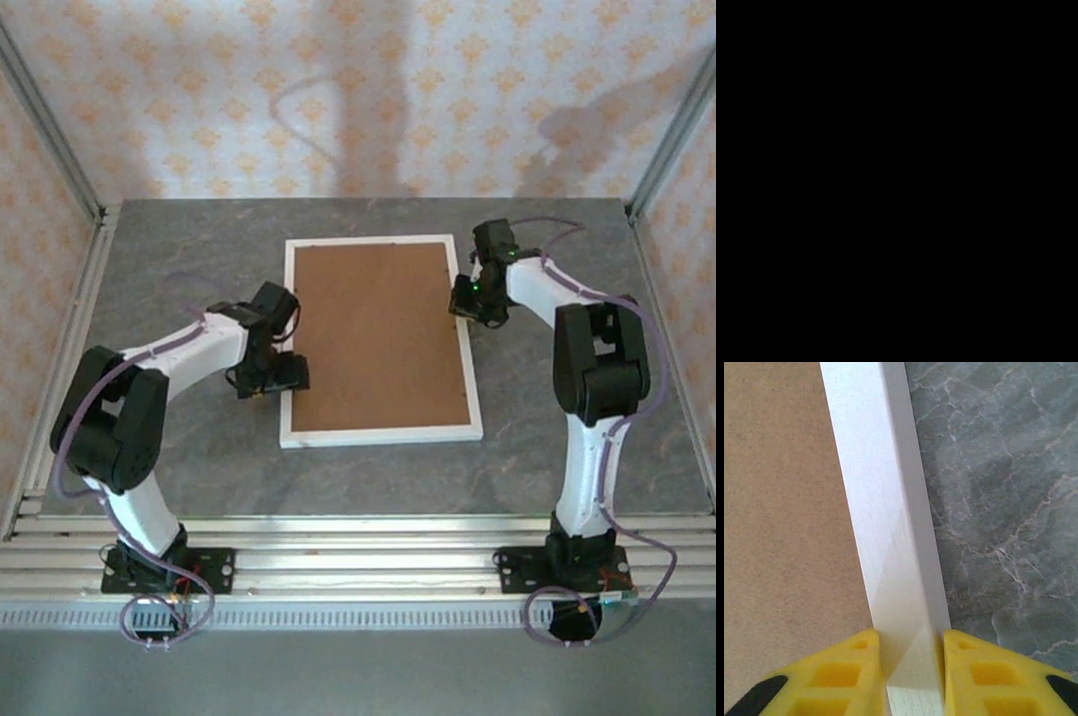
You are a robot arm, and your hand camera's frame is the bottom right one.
**Question:** Find the depth of the rail seen at [887, 509]. Use m. Digits only.
**Answer:** 0.082

**Question:** Find the depth of the point at [1039, 528]. Use m. Digits only.
**Answer:** 0.092

**Question:** Find the depth of the point at [813, 480]. Use m. Digits only.
**Answer:** 0.118

**Question:** Find the depth of the point at [859, 477]. Use m. Digits only.
**Answer:** 0.083

